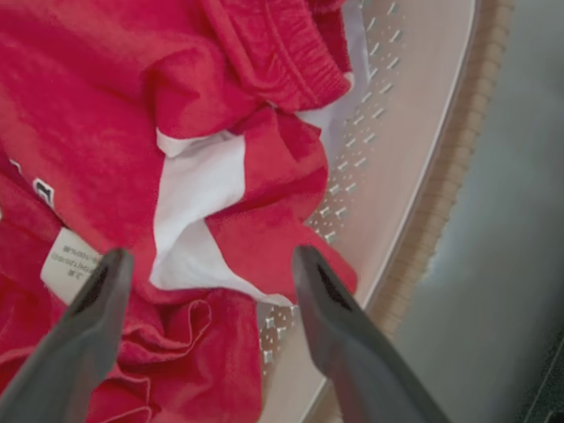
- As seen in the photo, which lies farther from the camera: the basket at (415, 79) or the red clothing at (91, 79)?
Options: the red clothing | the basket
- the basket
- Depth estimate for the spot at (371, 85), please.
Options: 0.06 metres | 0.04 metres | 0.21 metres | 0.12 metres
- 0.21 metres
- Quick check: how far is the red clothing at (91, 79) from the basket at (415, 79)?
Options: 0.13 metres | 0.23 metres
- 0.13 metres
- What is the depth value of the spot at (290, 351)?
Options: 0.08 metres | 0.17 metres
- 0.17 metres
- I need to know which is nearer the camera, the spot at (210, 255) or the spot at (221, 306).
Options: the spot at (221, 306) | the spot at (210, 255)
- the spot at (210, 255)
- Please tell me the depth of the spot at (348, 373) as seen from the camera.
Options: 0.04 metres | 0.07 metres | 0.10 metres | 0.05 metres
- 0.07 metres
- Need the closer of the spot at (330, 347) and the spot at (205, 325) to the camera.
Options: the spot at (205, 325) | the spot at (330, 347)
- the spot at (330, 347)
